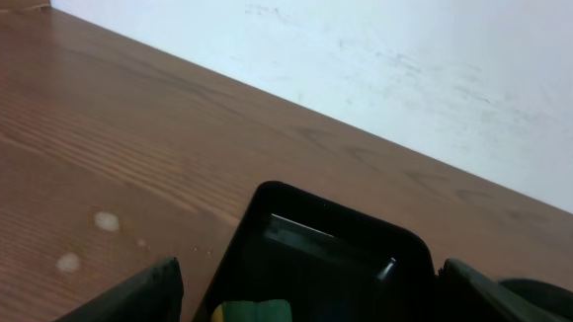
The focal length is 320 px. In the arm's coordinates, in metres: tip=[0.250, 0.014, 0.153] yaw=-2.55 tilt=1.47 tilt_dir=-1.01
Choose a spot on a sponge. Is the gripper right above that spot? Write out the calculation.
Sponge: at (251, 320)
Where the gripper would land: below the image
Offset right in the image ≈ 0.008 m
Offset up in the image ≈ 0.066 m
Image right, in the arm's axes = (cos(yaw), sin(yaw)) = (cos(-2.55), sin(-2.55)) = (-0.830, -0.558)
Image up, in the arm's axes = (-sin(yaw), cos(yaw)) = (0.558, -0.830)
Move = offset right · image right + offset up · image up = 0.008 · (-0.830, -0.558) + 0.066 · (0.558, -0.830) = (0.030, -0.059) m
Goal = tip + move = (0.250, 0.014) + (0.030, -0.059) = (0.280, -0.045) m
Length of the move = √(0.030² + (-0.059)²) = 0.066 m
Lined up (within 0.02 m)? 0.066 ≥ 0.02, so no
